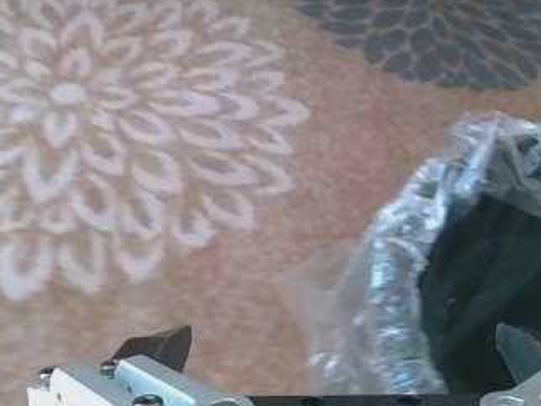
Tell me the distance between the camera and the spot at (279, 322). approximately 51.5 centimeters
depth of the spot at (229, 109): approximately 65.9 centimeters
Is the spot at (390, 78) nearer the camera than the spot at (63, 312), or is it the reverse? the spot at (63, 312)
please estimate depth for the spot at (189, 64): approximately 69.3 centimeters
